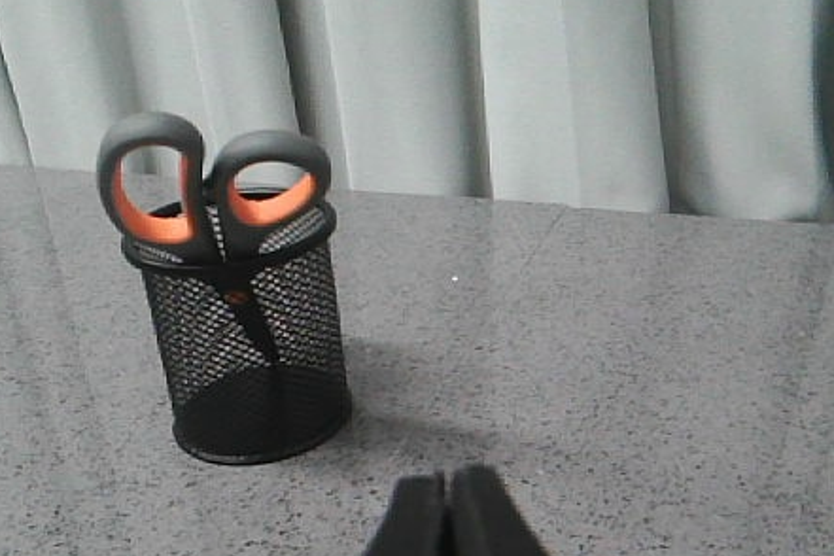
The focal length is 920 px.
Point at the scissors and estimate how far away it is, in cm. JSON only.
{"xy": [182, 241], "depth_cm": 35.7}
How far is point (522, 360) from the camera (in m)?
0.468
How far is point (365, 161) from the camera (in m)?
0.725
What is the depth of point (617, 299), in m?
0.523
